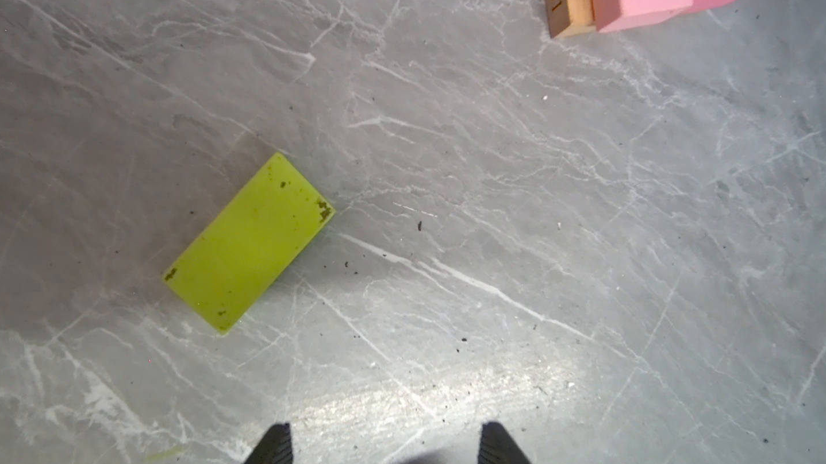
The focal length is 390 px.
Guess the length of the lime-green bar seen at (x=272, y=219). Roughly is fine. 6 centimeters
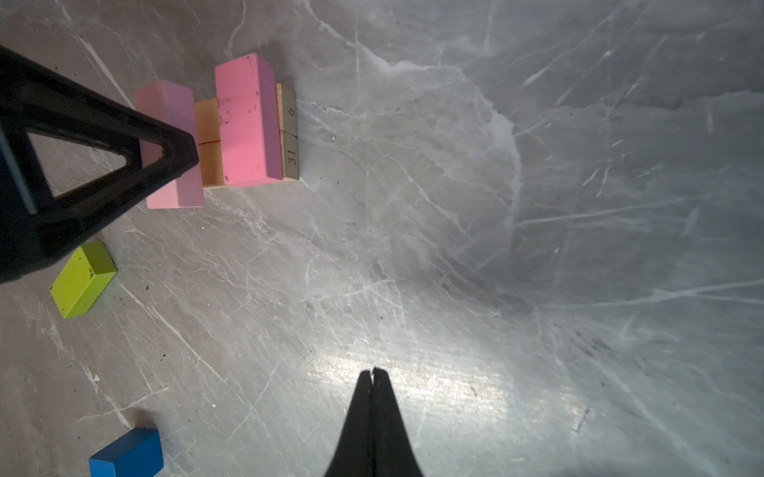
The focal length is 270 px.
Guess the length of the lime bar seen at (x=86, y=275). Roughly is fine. 6 centimeters
